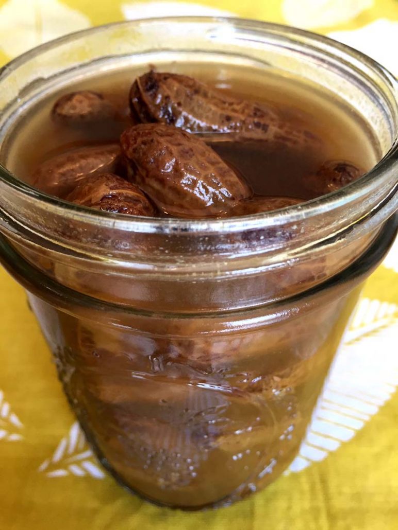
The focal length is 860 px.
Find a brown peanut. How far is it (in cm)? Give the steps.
Location: (208, 110)
Opposite edges: (131, 89), (318, 140)
Apparent size = √((318 − 131)² + (140 − 89)²) = 194 px
Actual size ≈ 3.7 cm
Distance from the camera = focal length × actual size / apparent size = 860 × 3.7 / 194 = 16.4 cm
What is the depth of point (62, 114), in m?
0.170
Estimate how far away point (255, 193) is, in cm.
14.9
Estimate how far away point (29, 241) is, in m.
0.139
